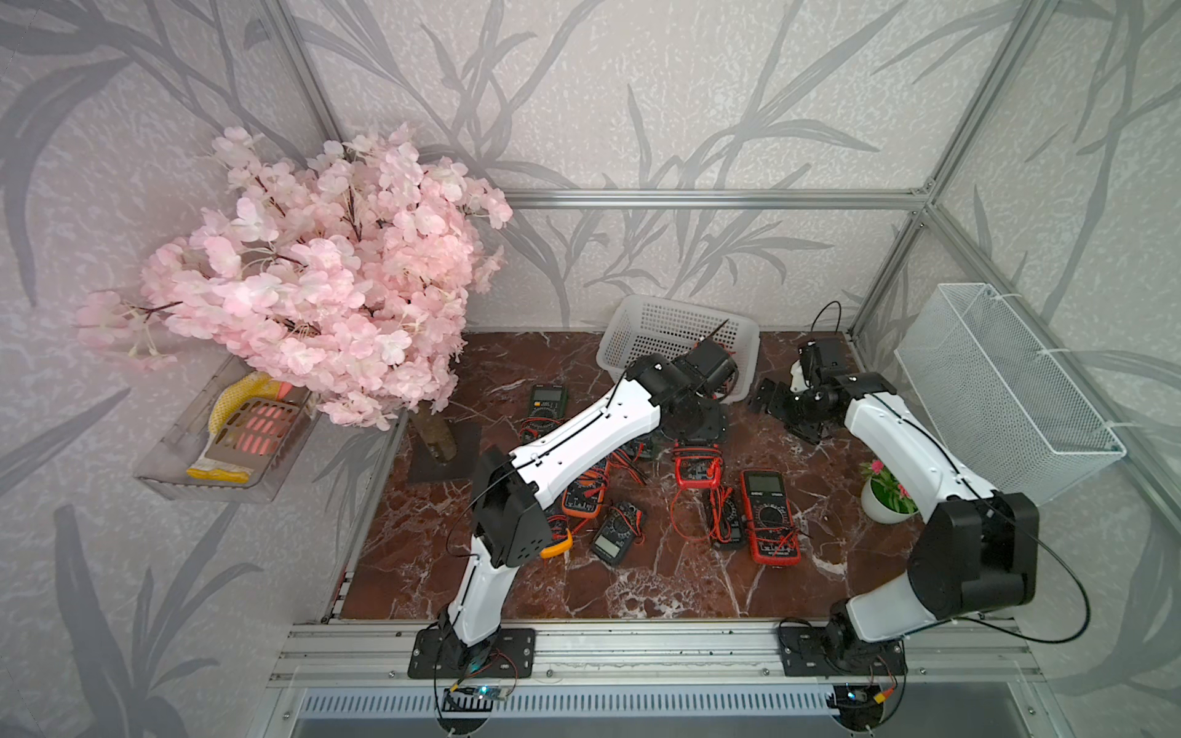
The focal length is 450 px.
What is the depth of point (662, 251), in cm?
109.5
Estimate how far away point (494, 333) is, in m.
1.24
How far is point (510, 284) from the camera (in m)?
1.16
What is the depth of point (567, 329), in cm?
126.7
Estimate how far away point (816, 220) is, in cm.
103.3
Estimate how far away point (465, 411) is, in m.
1.07
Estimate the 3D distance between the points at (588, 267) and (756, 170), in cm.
43.8
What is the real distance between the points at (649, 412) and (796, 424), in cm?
35.1
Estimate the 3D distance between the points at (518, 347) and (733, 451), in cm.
61.1
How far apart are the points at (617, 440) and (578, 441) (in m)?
0.05
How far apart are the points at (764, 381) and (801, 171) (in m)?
0.47
